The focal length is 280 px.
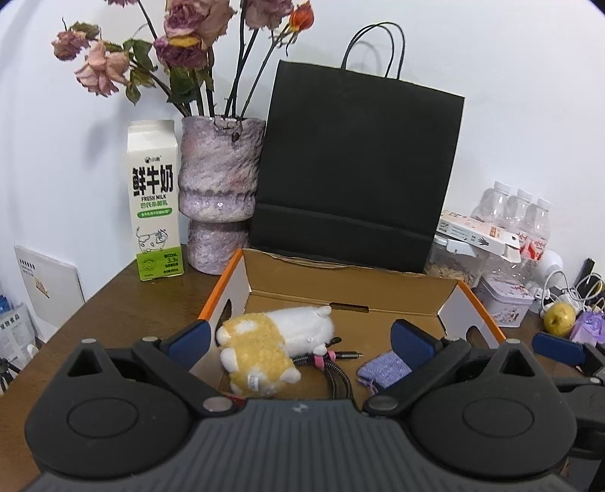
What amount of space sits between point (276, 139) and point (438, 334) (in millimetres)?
357

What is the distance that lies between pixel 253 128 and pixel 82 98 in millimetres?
488

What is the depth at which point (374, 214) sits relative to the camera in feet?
1.217

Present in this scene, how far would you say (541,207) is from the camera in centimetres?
40.8

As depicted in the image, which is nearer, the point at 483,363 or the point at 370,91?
the point at 483,363

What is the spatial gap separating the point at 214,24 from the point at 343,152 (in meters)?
0.227

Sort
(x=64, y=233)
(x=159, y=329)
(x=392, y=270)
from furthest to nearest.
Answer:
(x=64, y=233) → (x=392, y=270) → (x=159, y=329)

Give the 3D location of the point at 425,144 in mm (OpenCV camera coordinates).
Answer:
(161, -140, 321)

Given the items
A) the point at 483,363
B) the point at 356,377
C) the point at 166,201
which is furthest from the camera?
the point at 166,201

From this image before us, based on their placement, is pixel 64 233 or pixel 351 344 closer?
pixel 351 344

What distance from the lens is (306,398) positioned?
0.837 ft

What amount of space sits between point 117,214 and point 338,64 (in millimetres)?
551

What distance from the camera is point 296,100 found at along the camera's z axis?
327 mm

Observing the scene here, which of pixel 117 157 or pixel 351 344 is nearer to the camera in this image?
pixel 351 344

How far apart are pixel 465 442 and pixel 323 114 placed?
36.2 cm

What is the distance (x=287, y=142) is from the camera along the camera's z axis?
34.9 cm

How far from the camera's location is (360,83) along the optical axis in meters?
0.310

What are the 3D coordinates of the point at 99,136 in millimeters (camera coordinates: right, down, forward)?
(-447, -258, 468)

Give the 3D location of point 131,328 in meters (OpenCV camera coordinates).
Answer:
(-0.213, 0.095, 0.298)

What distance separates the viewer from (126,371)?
0.259 ft

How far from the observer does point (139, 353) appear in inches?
3.11

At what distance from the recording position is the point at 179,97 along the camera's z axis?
1.054 feet

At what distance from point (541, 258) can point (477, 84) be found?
37.4 cm
